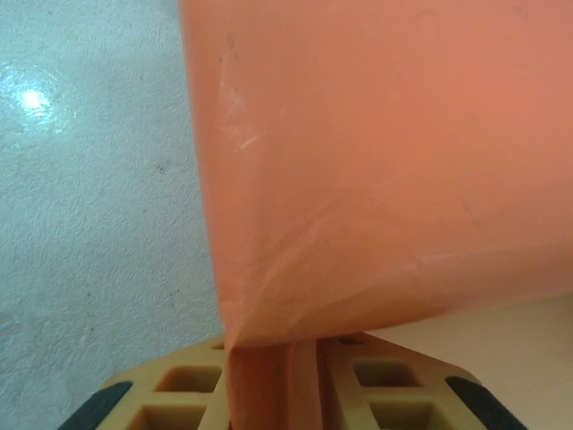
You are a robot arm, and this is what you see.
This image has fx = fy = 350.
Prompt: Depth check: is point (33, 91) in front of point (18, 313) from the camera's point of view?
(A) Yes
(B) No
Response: B

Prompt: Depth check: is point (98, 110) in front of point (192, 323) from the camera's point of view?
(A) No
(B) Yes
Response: A

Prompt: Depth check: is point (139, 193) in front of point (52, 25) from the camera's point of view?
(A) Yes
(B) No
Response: A

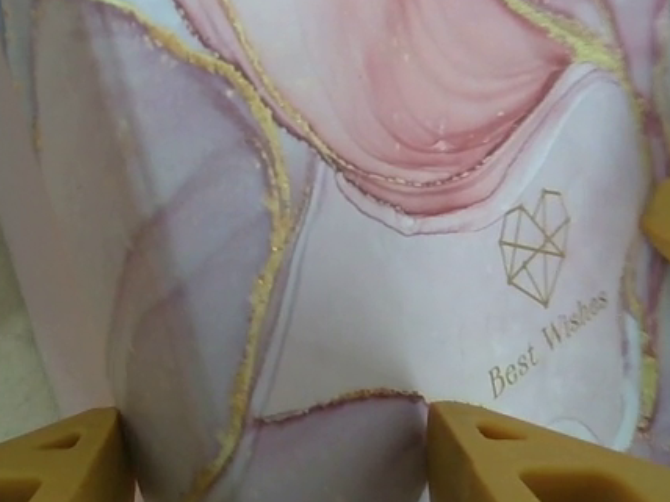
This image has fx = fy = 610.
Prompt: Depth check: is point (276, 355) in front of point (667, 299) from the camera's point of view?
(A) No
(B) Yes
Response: B

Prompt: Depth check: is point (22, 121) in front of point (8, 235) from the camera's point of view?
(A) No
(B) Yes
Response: B

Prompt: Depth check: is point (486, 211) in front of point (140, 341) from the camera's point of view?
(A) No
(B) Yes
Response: A

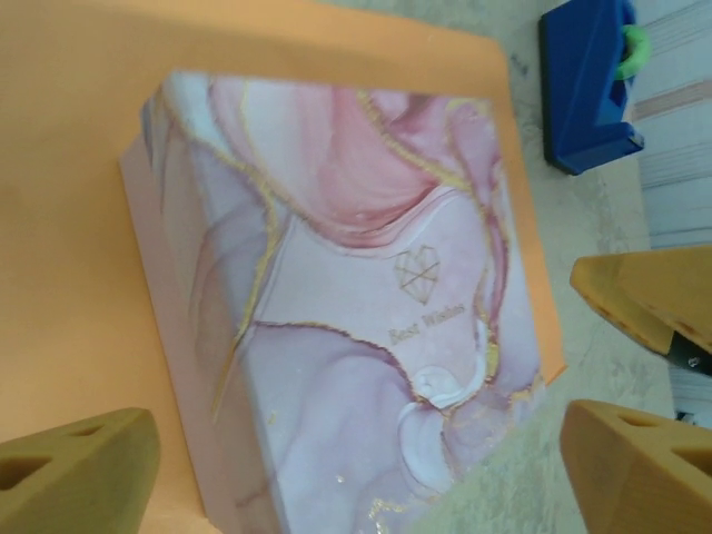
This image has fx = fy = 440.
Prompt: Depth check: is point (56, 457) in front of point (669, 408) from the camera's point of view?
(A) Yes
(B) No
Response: A

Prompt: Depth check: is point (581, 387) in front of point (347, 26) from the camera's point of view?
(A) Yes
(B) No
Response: B

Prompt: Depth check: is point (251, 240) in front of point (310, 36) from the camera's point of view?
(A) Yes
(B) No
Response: A

